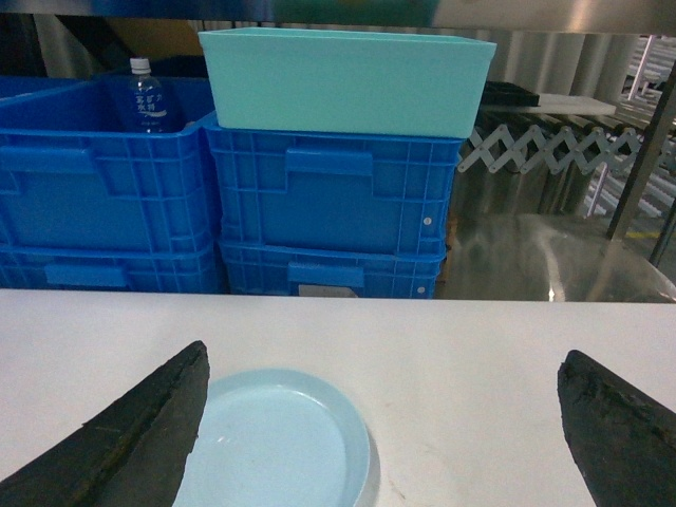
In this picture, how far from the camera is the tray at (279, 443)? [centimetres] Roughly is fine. Its depth is about 37 cm.
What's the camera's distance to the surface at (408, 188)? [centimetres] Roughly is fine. Somewhere near 53 cm.
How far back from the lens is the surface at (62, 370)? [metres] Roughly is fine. The surface at (62, 370) sits about 0.44 m away.
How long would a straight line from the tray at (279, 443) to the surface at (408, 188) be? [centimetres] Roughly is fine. About 33 cm apart.
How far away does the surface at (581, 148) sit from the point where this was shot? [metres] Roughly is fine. It's 1.31 m away.
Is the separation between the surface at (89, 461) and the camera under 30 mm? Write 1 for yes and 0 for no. 0
